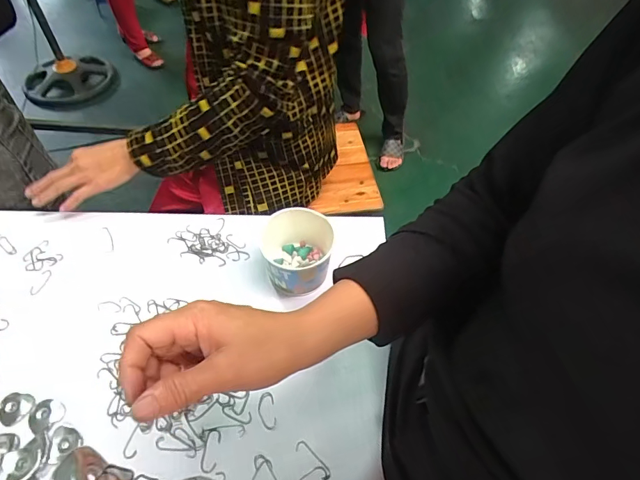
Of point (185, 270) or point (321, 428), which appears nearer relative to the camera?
point (321, 428)

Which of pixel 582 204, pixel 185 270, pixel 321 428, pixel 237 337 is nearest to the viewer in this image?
pixel 582 204

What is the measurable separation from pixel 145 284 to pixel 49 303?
125 millimetres

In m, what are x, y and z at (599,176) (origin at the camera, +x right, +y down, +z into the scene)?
(0.122, -0.028, 0.187)

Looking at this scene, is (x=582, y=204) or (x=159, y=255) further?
(x=159, y=255)

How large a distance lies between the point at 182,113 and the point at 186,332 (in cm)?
39.9

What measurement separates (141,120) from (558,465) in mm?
2754

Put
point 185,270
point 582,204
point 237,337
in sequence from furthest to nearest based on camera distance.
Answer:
point 185,270
point 237,337
point 582,204

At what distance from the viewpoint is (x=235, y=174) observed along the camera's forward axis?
68.6 cm

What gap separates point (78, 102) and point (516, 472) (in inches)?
105.33

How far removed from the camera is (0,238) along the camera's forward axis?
22.14 inches

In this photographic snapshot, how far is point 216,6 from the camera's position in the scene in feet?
1.760

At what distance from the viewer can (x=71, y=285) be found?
52.3 cm

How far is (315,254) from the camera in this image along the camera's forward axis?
1.807 ft

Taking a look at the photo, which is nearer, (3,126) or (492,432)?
(492,432)

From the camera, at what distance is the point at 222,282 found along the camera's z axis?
535mm

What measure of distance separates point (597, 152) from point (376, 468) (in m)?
0.341

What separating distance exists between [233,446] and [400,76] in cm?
171.4

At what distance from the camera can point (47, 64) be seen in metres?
2.212

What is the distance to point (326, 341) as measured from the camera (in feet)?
0.898

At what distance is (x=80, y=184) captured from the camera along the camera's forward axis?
22.33 inches

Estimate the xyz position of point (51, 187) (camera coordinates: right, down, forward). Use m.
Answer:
(-0.386, -0.076, 0.560)

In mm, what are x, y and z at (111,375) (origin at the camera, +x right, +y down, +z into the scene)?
(-242, 157, 449)
